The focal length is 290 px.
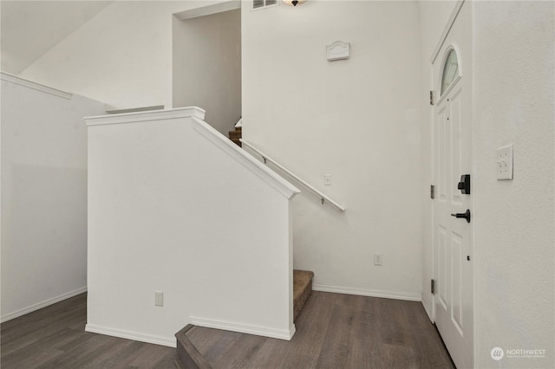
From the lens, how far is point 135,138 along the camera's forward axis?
7.93 feet

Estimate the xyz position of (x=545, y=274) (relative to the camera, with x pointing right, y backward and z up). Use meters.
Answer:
(0.73, -0.79, -0.24)

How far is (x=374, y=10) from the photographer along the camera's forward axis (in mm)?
2922

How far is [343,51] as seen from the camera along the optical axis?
2.99 meters

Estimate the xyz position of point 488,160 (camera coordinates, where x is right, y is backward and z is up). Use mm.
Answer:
(859, -1182, 97)

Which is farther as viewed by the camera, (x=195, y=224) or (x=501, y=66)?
(x=195, y=224)

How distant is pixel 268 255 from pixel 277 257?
7 centimetres

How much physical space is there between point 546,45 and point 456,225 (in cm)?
116

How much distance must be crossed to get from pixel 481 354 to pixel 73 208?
13.5 ft

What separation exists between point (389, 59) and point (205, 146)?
203 cm

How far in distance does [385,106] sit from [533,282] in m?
2.33

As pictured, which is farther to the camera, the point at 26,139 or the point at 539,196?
the point at 26,139

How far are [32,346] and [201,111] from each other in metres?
2.34

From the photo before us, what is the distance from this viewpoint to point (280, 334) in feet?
6.58

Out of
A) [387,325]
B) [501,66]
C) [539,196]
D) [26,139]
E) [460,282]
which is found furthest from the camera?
[26,139]

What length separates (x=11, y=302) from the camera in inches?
113

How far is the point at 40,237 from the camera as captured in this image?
125 inches

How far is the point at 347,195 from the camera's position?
9.80 ft

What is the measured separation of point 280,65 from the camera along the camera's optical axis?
324 cm

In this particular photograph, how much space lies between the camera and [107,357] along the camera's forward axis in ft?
7.04

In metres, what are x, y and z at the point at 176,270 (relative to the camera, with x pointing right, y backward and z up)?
(-0.79, -2.29, -0.68)

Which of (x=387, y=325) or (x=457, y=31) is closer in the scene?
(x=457, y=31)

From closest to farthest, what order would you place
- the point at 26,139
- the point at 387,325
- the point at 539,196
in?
the point at 539,196 → the point at 387,325 → the point at 26,139
